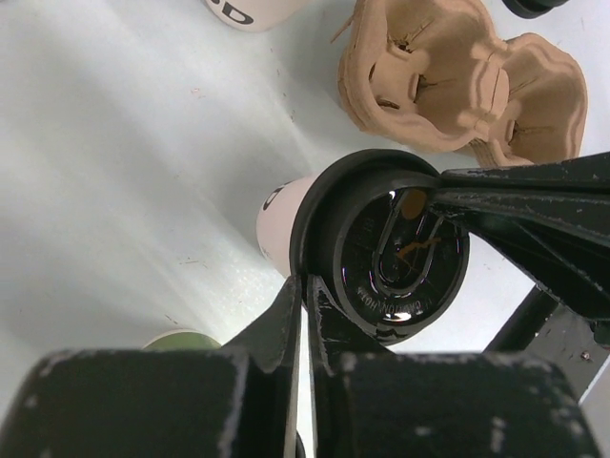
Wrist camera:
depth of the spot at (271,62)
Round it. about 0.25 m
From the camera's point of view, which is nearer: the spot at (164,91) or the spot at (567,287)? the spot at (567,287)
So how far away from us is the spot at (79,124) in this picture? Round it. about 0.21 m
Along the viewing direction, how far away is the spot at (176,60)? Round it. about 0.22 m
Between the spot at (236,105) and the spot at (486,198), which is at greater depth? the spot at (236,105)
